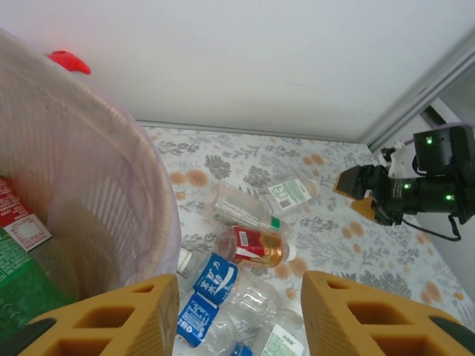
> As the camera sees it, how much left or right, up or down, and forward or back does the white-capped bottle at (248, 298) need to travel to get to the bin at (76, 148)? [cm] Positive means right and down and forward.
[-12.9, -19.8, -22.9]
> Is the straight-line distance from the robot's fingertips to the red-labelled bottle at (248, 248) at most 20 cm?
No
